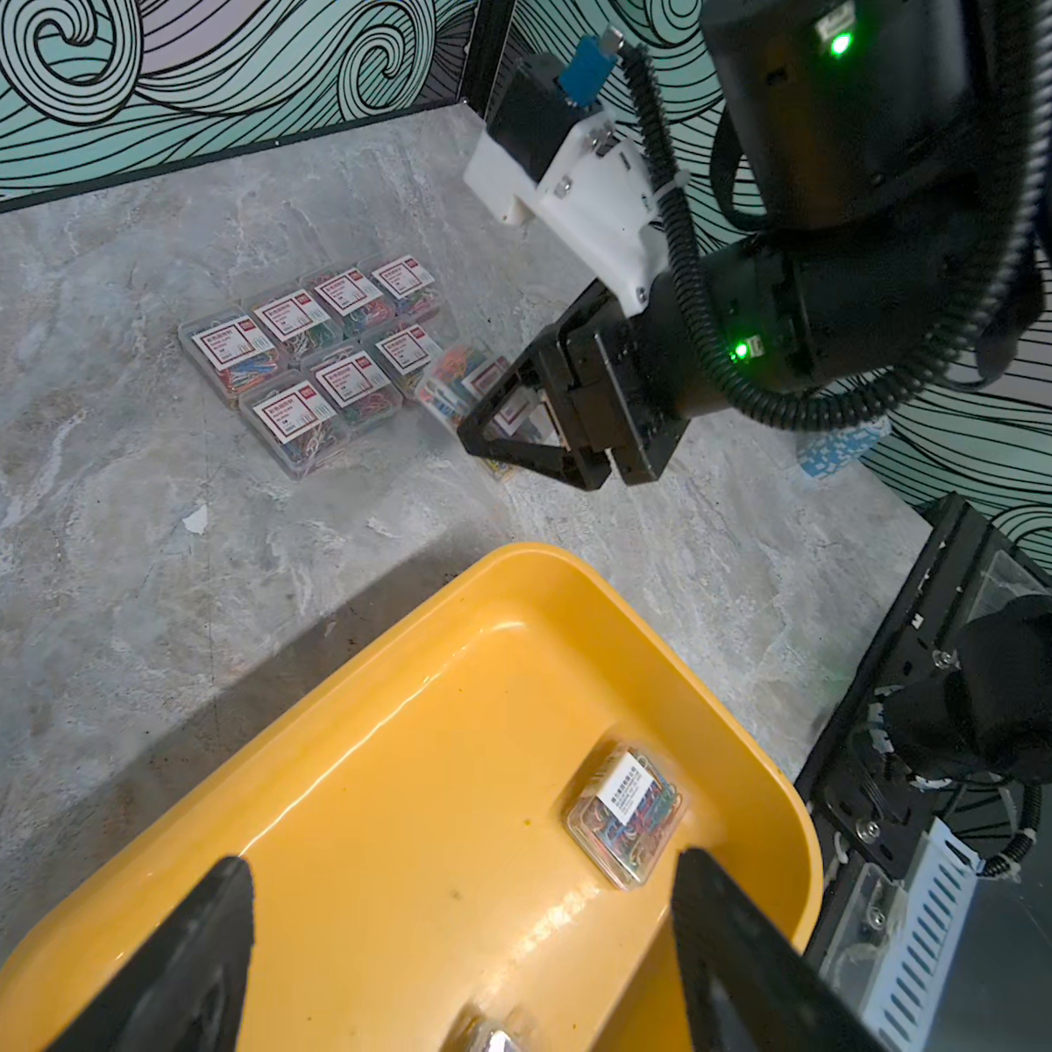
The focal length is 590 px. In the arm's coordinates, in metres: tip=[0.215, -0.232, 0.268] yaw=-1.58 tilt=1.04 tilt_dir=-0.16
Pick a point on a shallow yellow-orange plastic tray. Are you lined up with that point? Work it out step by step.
Shallow yellow-orange plastic tray: pixel (434, 904)
Spot straight below the gripper: (343, 907)
Error right in the image ≈ 0.048 m
Error up in the image ≈ 0.001 m
Image right, in the arm's axes = (cos(yaw), sin(yaw)) = (cos(-1.58), sin(-1.58)) = (-0.009, -1.000)
Image up, in the arm's axes = (-sin(yaw), cos(yaw)) = (1.000, -0.009)
Move = error right * image right + error up * image up = 0.048 * (-0.009, -1.000) + 0.001 * (1.000, -0.009) = (0.001, -0.048) m
New position = tip + move = (0.215, -0.232) + (0.001, -0.048) = (0.216, -0.280) m
Length of the move = sqrt(0.001^2 + (-0.048)^2) = 0.048 m
Lined up (within 0.02 m)? 0.048 >= 0.02, so no
